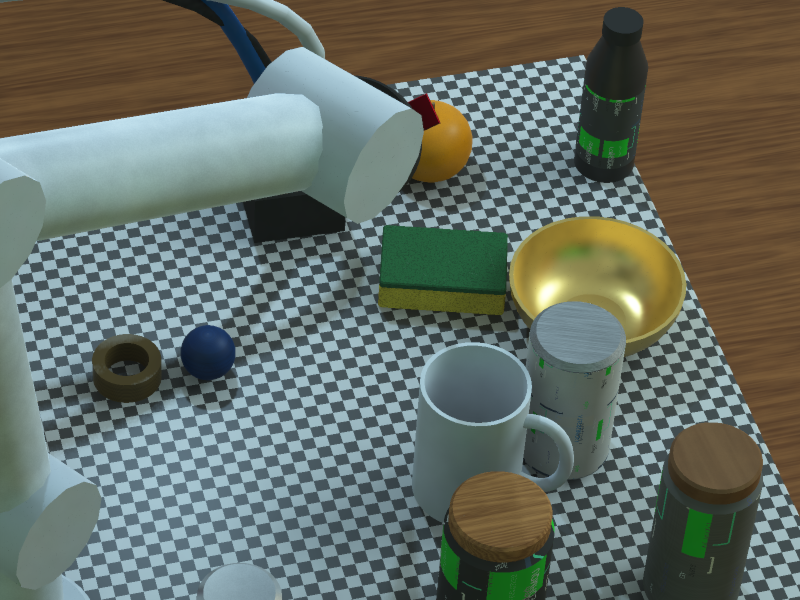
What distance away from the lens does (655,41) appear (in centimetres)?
380.0

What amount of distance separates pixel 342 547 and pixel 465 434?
0.421ft

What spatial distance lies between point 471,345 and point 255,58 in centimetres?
28.4

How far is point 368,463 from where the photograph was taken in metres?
2.043

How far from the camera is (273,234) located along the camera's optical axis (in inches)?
85.87

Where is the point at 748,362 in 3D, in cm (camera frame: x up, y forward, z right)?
(-7.4, 341.6, 41.2)

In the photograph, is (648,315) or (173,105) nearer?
(648,315)

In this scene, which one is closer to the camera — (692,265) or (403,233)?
(403,233)

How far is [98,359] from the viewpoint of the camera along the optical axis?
2072 millimetres

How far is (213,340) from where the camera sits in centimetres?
206.3

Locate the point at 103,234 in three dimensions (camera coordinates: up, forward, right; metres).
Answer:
(0.050, 2.185, -0.224)

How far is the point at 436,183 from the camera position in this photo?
2.240 meters

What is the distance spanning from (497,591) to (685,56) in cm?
199.7

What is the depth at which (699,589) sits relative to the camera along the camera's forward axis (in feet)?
6.313

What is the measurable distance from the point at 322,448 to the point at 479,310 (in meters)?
0.176

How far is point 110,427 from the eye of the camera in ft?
6.739
